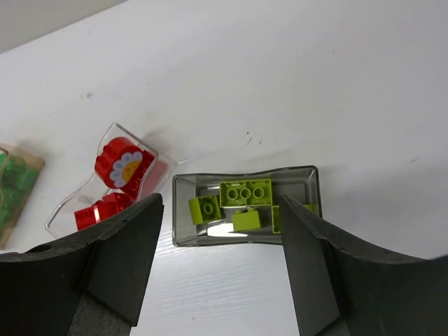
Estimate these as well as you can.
(1) how far ahead along the gripper direction is the smoky grey tray at pixel (245, 176)
I need it in meters.
Solution: 0.130 metres
(2) Lateral offset, tool tip to the smoky grey tray at pixel (245, 176) (meters)?
Solution: 0.024 metres right
